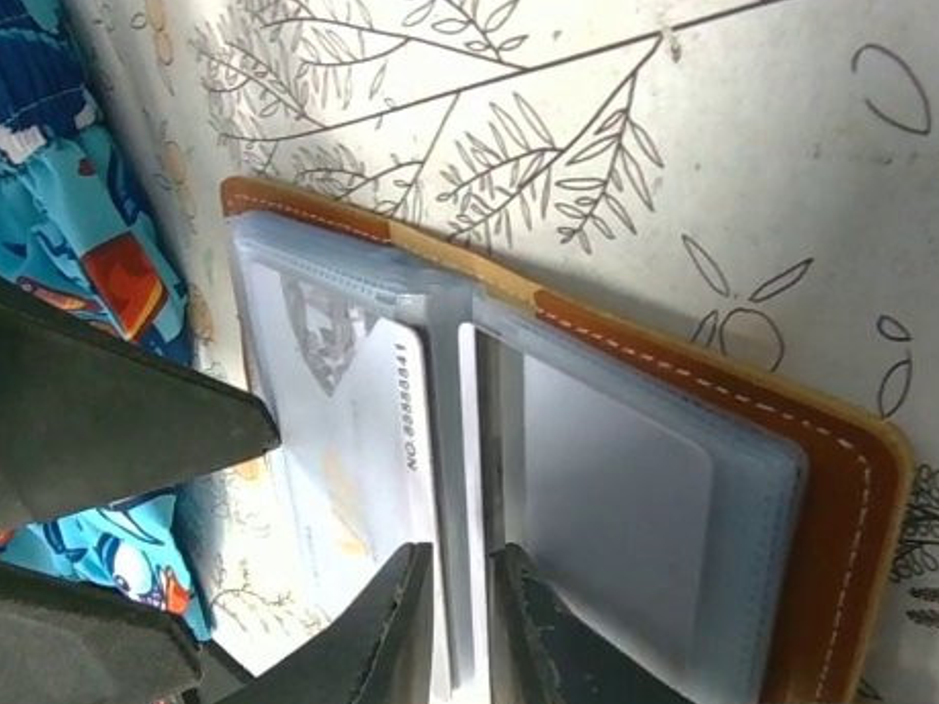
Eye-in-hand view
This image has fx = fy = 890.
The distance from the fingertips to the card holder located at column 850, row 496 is 67 mm.
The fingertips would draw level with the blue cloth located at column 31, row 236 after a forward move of 133 mm.
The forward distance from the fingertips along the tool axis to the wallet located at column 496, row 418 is 17 mm.
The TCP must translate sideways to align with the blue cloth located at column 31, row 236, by 127 mm left.
